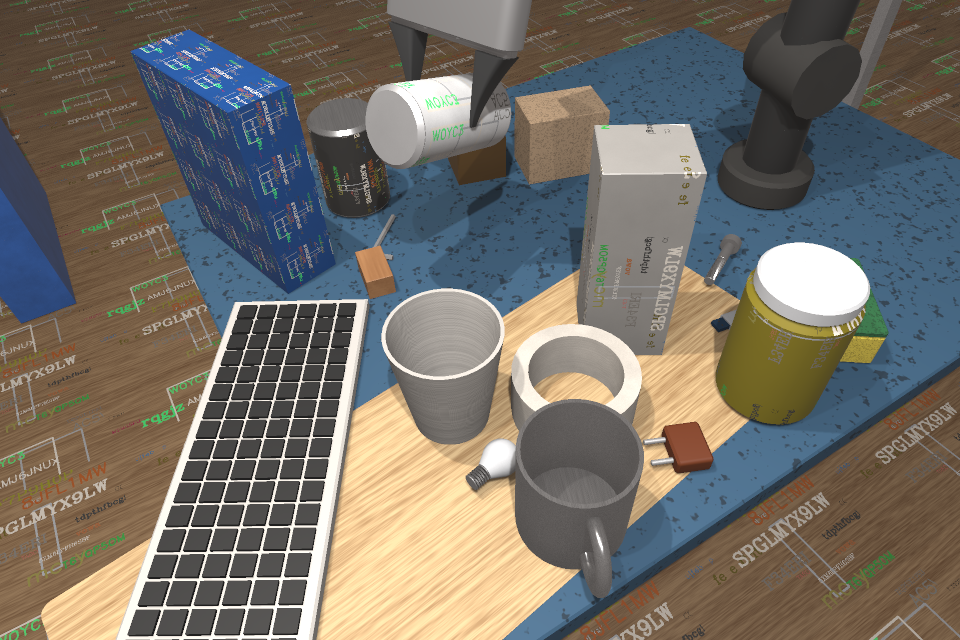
> Estimate the distance between the camera and the jar @ (791,331).
Roughly 47.5cm
> Depth check: is the charger @ (684,448) in front of the block @ (375,272) from the camera's point of view? Yes or no?
Yes
> camera to the box @ (557,132) distance pls
Roughly 75.2cm
